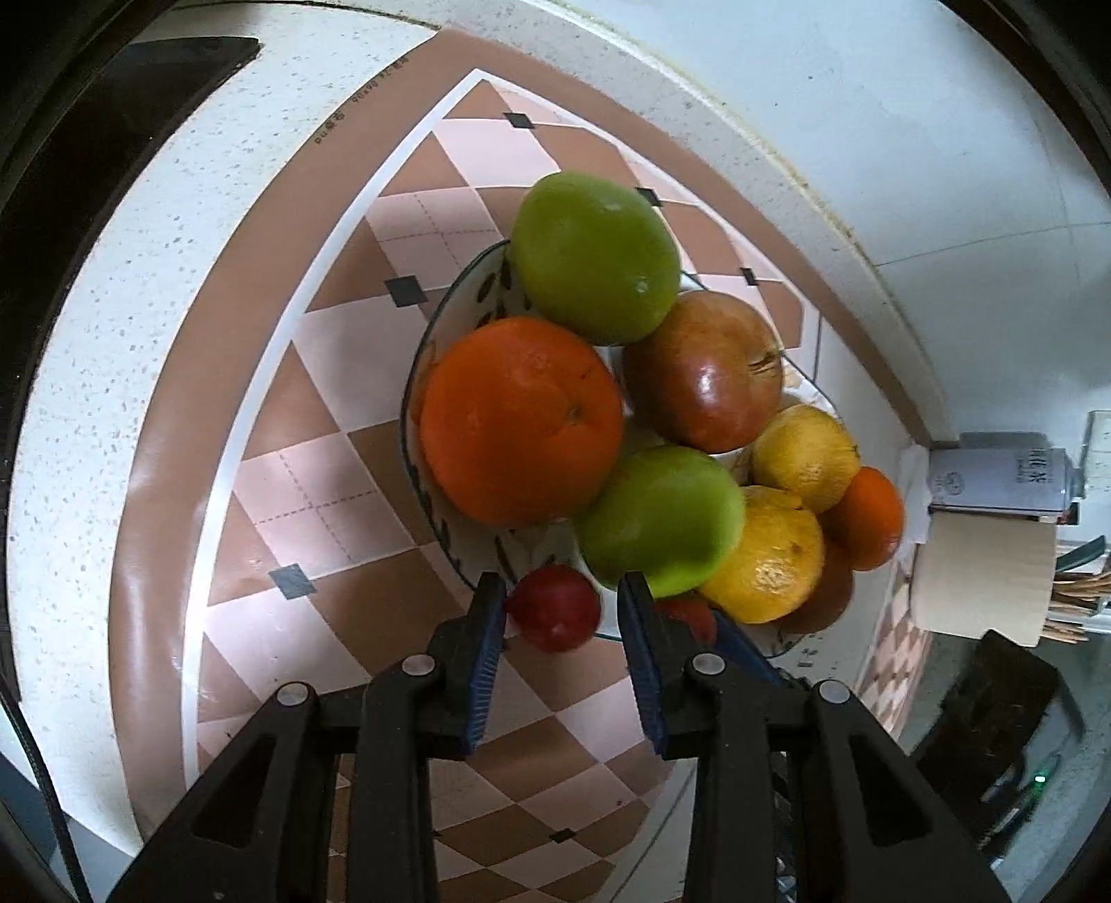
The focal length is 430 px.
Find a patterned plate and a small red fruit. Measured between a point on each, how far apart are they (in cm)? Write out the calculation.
Patterned plate: pixel (424, 348), depth ≈ 12.6 cm
Small red fruit: pixel (554, 608), depth ≈ 11.9 cm
Difference across the image ≈ 8.8 cm
Depth difference = 12.6 - 11.9 = 0.7 cm
Straight-line distance = √(difference across the image² + depth difference²) = √(8.8² + 0.7²) = 8.8 cm
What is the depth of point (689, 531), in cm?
13.0
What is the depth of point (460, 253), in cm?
15.7
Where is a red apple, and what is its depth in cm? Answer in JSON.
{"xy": [705, 372], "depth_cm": 13.3}
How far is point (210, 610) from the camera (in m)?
0.117
